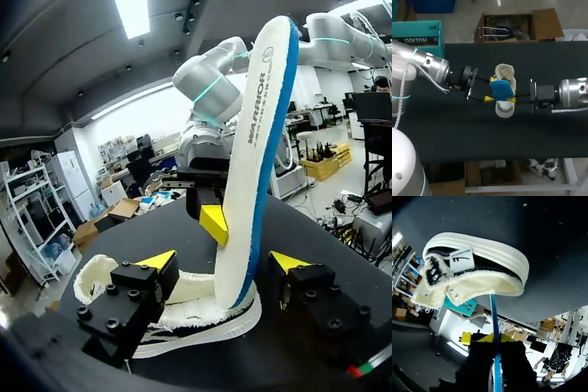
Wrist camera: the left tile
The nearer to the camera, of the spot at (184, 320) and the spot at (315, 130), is the spot at (184, 320).
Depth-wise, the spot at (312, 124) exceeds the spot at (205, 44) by 127 centimetres.
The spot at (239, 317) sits 15 centimetres from the camera.
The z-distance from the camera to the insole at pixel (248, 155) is 11 centimetres.
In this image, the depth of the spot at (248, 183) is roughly 10 centimetres.
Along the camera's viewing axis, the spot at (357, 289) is 12 centimetres out.
